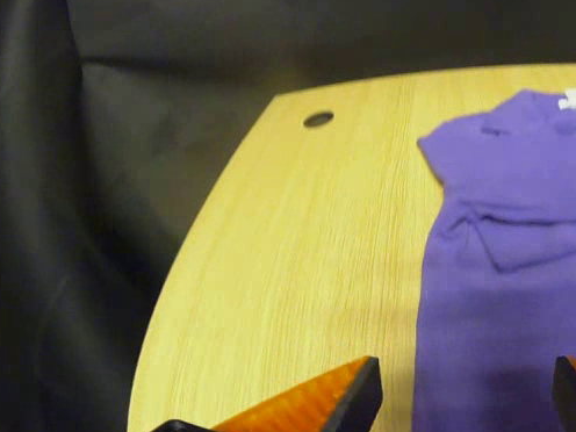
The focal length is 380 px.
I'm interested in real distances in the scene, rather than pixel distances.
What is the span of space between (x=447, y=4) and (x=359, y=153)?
34.2cm

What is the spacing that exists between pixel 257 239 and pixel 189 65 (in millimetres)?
543

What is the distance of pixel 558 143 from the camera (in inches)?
14.82

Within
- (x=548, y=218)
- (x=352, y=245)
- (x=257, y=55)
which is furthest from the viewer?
(x=257, y=55)

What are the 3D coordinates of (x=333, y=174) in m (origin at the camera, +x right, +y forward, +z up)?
(0.065, 0.532, 0.067)

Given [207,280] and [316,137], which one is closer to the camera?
[207,280]

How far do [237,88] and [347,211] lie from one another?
521mm

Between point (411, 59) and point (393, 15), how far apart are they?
0.371ft

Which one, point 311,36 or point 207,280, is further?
point 311,36

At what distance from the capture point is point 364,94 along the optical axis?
0.67m

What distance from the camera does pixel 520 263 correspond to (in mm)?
292

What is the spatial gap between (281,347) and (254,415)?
0.27 metres

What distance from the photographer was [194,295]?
475 mm

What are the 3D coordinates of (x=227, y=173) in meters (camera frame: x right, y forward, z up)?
(-0.116, 0.675, 0.084)

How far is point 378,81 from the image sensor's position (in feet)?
2.27

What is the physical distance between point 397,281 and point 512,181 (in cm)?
19.1

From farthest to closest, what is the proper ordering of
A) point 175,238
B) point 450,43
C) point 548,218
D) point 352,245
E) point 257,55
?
point 175,238 → point 257,55 → point 450,43 → point 352,245 → point 548,218

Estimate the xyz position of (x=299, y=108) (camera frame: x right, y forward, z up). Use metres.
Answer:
(0.010, 0.736, 0.242)

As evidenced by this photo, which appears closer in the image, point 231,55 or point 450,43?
point 450,43

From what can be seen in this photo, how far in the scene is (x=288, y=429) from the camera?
0.307 feet

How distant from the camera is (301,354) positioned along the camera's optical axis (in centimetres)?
34.4

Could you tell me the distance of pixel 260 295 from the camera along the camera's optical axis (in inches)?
16.76

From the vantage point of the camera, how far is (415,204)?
1.375 ft
